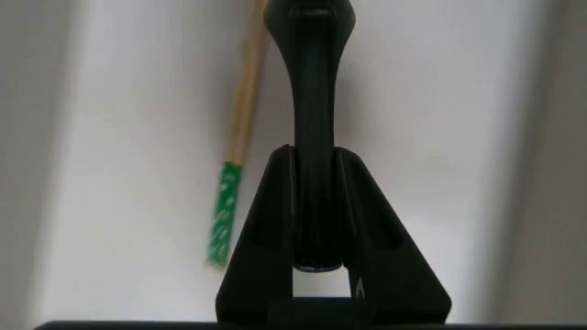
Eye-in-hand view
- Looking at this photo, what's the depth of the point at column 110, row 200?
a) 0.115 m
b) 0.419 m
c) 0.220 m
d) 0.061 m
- c)
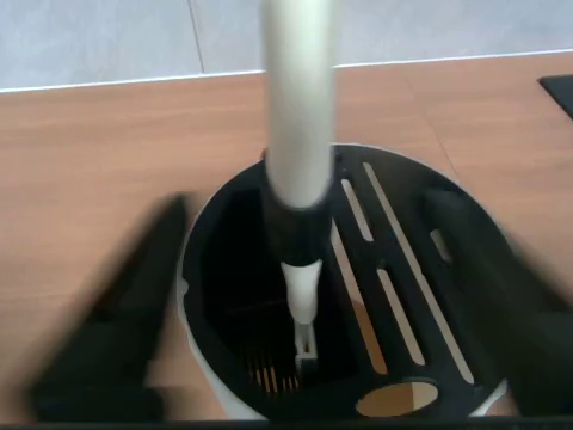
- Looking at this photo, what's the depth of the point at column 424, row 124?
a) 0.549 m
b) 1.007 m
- a)
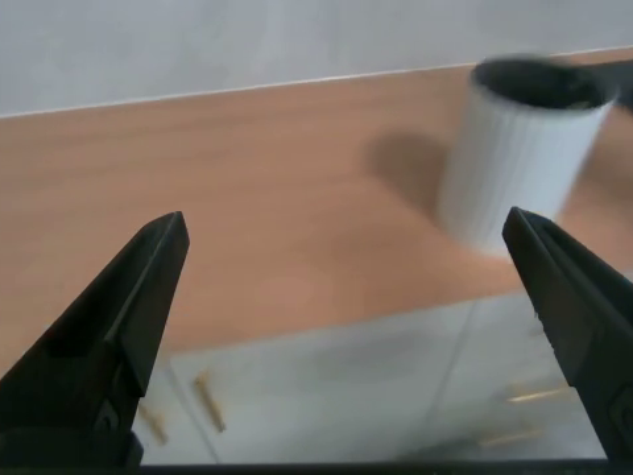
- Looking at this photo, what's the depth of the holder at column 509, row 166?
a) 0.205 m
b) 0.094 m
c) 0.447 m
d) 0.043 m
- c)
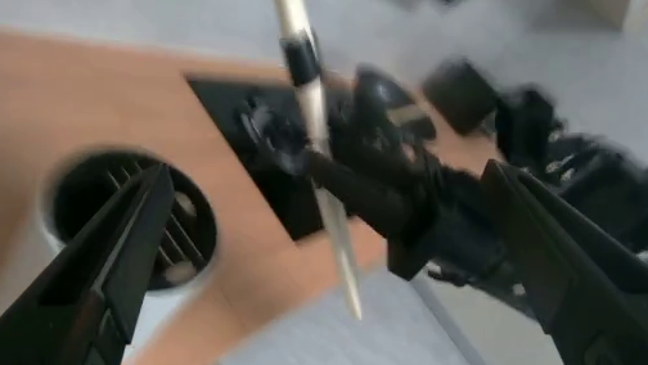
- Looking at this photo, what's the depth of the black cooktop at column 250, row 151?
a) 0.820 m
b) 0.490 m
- a)
